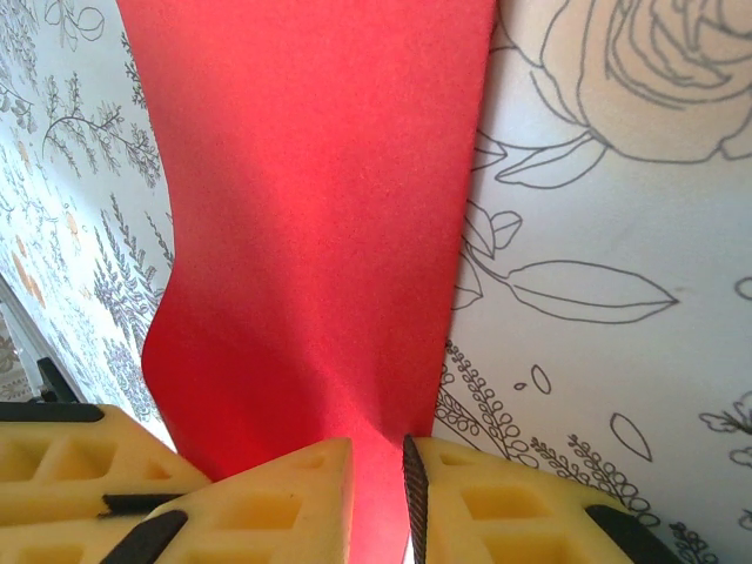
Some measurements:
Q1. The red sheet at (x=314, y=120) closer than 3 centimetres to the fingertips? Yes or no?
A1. no

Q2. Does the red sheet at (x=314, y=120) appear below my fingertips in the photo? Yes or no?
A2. no

